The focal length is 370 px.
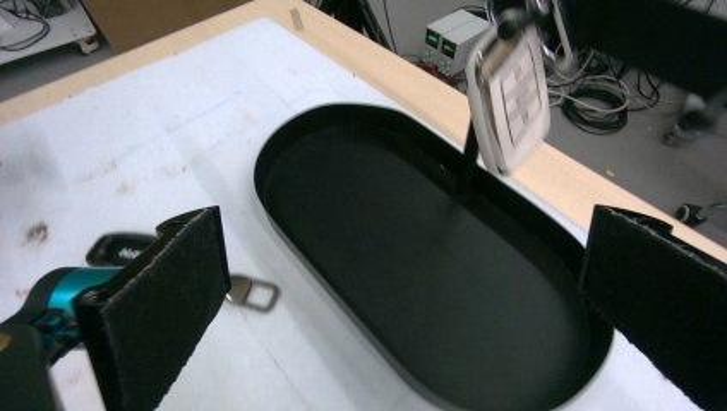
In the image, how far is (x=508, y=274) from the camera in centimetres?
27.5

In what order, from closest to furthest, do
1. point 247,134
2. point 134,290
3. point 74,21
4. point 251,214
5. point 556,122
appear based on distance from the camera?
point 134,290 → point 251,214 → point 247,134 → point 556,122 → point 74,21

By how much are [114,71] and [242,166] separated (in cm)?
27.2

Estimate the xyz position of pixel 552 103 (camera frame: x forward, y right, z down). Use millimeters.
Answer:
(1318, 674, -361)

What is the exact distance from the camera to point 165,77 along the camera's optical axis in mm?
438

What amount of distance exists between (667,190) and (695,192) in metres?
0.072

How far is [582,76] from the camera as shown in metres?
1.354

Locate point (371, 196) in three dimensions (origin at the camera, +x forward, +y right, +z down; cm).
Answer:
(32.2, 0.7, -0.8)

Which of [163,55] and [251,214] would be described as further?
[163,55]

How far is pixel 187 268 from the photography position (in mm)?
74

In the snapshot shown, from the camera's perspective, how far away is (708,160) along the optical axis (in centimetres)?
113.2

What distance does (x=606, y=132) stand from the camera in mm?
1221

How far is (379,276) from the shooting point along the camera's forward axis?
27.9 centimetres

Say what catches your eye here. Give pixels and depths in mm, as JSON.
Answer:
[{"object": "white tag", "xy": [510, 96], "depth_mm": 161}, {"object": "tray", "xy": [412, 257], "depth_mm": 287}]

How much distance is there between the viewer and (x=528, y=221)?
0.288 m

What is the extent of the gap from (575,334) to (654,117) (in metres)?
1.365

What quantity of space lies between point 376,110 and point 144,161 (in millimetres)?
228

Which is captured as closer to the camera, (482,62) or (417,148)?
(482,62)
